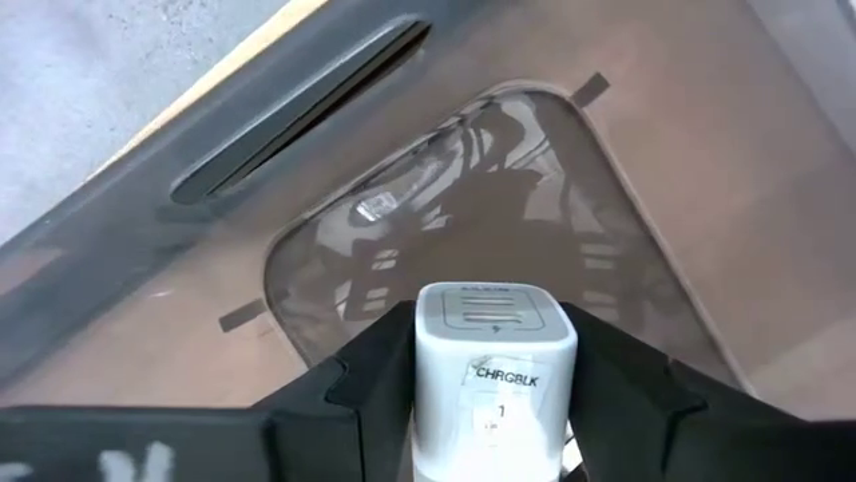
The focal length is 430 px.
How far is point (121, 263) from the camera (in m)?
0.143
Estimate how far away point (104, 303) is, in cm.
14.9
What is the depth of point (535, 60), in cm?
12.7
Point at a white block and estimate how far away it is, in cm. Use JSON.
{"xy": [495, 368], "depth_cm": 7.9}
